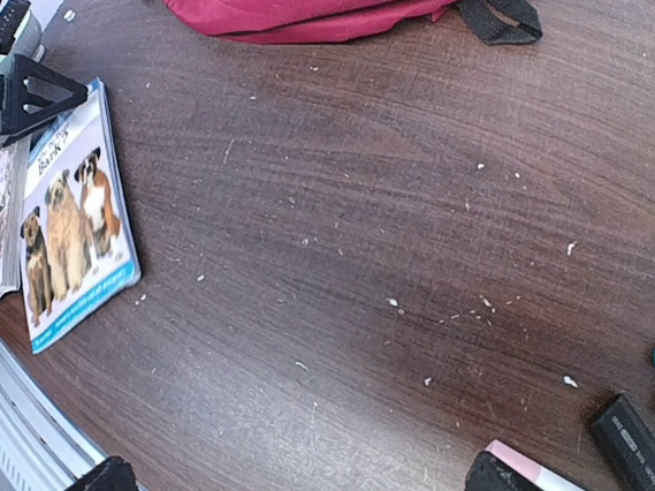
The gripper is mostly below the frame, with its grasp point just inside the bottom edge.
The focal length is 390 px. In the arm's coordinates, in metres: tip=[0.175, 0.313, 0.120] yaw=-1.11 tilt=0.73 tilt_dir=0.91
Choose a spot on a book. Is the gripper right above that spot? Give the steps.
Book: pixel (78, 259)
Going straight down, the gripper lands at: (376, 422)
Gap right in the image ≈ -0.221 m
Gap up in the image ≈ 0.111 m
Image right, in the arm's axes = (cos(yaw), sin(yaw)) = (cos(-1.11), sin(-1.11)) = (0.445, -0.896)
Image up, in the arm's axes = (-sin(yaw), cos(yaw)) = (0.896, 0.445)
Move = gap right * image right + gap up * image up = -0.221 * (0.445, -0.896) + 0.111 * (0.896, 0.445) = (0.001, 0.247) m
Goal = tip + move = (0.175, 0.313) + (0.001, 0.247) = (0.176, 0.560) m
Length of the move = sqrt(0.001^2 + 0.247^2) = 0.247 m
Lined up (within 0.02 m)? 0.247 >= 0.02, so no
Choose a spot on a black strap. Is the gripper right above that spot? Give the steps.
Black strap: pixel (490, 29)
Going straight down, the gripper lands at: (376, 422)
Gap right in the image ≈ 0.101 m
Gap up in the image ≈ 0.231 m
Image right, in the arm's axes = (cos(yaw), sin(yaw)) = (cos(-1.11), sin(-1.11)) = (0.445, -0.896)
Image up, in the arm's axes = (-sin(yaw), cos(yaw)) = (0.896, 0.445)
Move = gap right * image right + gap up * image up = 0.101 * (0.445, -0.896) + 0.231 * (0.896, 0.445) = (0.252, 0.012) m
Goal = tip + move = (0.175, 0.313) + (0.252, 0.012) = (0.427, 0.325) m
Length of the move = sqrt(0.252^2 + 0.012^2) = 0.252 m
Lined up (within 0.02 m)? 0.252 >= 0.02, so no
